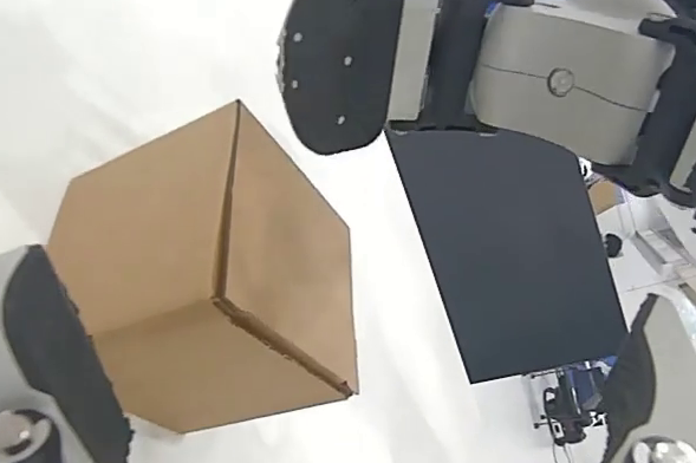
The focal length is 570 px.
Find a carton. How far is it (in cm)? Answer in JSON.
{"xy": [208, 285], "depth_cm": 14.7}
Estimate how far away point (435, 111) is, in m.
0.185
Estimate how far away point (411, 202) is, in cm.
122.7
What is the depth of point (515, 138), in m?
1.140
